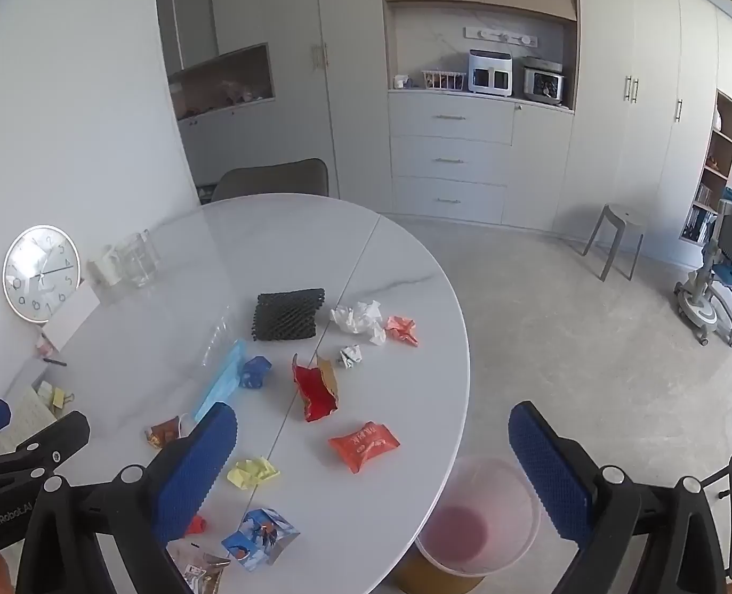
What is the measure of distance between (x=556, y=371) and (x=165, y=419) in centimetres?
149.1

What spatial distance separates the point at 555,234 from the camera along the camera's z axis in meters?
2.099

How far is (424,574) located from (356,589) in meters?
0.408

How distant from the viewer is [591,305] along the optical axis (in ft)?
5.211

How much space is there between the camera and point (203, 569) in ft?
0.858

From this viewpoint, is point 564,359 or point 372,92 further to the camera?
point 372,92

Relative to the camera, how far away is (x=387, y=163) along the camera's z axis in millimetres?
2129

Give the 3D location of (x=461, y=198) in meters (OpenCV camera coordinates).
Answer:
(0.663, -0.691, 2.153)

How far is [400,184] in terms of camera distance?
2211 mm

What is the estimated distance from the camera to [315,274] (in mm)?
686

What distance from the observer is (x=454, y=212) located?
223.9 centimetres

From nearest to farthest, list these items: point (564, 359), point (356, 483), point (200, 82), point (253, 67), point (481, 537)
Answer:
point (356, 483), point (481, 537), point (564, 359), point (253, 67), point (200, 82)

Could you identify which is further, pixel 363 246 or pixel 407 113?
pixel 407 113

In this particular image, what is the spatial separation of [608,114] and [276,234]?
2106 mm

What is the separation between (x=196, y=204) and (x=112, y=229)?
451mm

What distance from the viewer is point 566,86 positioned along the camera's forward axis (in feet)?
4.867

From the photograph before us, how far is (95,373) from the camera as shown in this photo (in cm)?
50.7

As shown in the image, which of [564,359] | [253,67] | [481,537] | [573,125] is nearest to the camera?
[481,537]

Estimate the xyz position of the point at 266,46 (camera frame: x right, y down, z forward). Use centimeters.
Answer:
(-67.8, -171.7, 168.6)

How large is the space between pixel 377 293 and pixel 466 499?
0.524 meters

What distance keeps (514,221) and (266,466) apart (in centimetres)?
227.3

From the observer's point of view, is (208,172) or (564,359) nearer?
(564,359)

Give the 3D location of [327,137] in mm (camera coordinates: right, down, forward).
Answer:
(-269, -1113, 2095)
